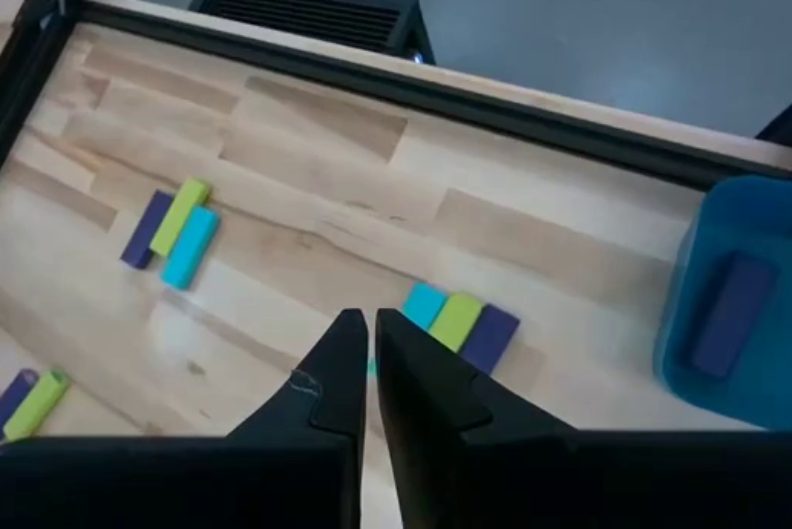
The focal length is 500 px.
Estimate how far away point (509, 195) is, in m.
0.372
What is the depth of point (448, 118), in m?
0.404
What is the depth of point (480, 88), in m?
0.396
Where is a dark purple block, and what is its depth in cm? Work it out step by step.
Pixel: (138, 253)
Opposite edges: (131, 266), (168, 194)
Size in the image = √((168 - 131)² + (266 - 194)²) = 81 px
True size ≈ 7.6 cm
Distance = focal length × true size / size in the image = 500 × 7.6 / 81 = 46.9 cm
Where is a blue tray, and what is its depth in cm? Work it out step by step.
Pixel: (760, 213)
Opposite edges: (739, 178), (739, 417)
Size in the image = 417 - 178 = 239 px
True size ≈ 14.1 cm
Distance = focal length × true size / size in the image = 500 × 14.1 / 239 = 29.5 cm
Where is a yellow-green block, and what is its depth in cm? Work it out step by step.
Pixel: (192, 192)
Opposite edges: (155, 250), (200, 181)
Size in the image = √((200 - 155)² + (250 - 181)²) = 82 px
True size ≈ 7.6 cm
Distance = focal length × true size / size in the image = 500 × 7.6 / 82 = 46.3 cm
